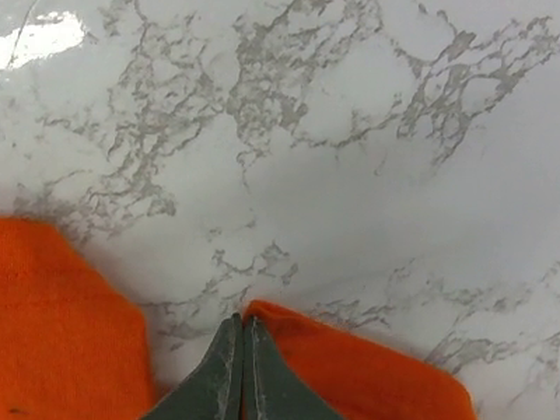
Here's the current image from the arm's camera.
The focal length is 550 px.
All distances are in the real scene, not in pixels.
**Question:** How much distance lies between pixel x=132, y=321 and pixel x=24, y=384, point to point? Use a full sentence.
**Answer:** The Euclidean distance from pixel x=132, y=321 to pixel x=24, y=384 measures 3.1 cm.

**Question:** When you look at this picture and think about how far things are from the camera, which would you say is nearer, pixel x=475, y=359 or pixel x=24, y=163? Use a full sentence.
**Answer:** Checking pixel x=475, y=359 against pixel x=24, y=163, the one with less depth is pixel x=24, y=163.

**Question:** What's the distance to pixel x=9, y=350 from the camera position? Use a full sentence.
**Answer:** Pixel x=9, y=350 is at a depth of 12.6 cm.

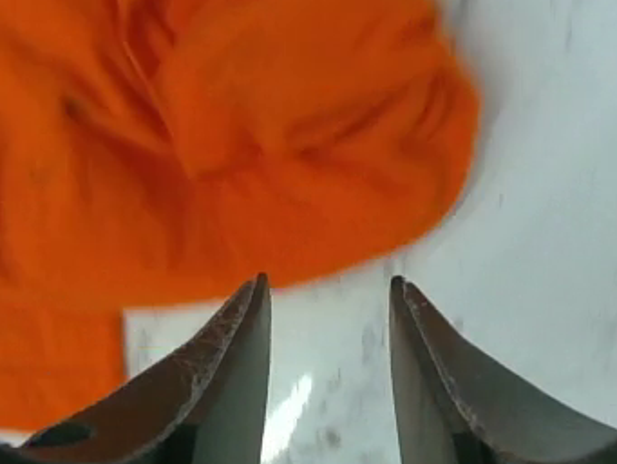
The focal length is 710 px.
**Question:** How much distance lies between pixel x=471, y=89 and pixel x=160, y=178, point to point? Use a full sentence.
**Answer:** The Euclidean distance from pixel x=471, y=89 to pixel x=160, y=178 measures 14.2 cm.

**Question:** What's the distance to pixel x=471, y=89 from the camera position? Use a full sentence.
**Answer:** Pixel x=471, y=89 is at a depth of 30.4 cm.

